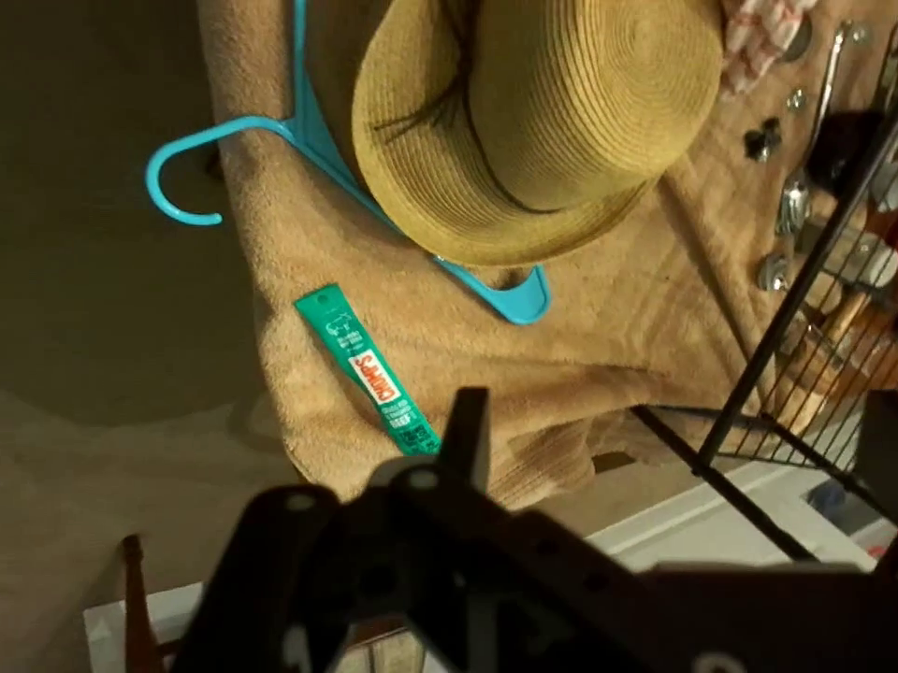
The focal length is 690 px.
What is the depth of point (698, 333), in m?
0.739
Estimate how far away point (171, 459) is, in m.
1.299
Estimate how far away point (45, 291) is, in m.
1.056
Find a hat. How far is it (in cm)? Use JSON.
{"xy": [531, 101], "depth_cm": 38.9}
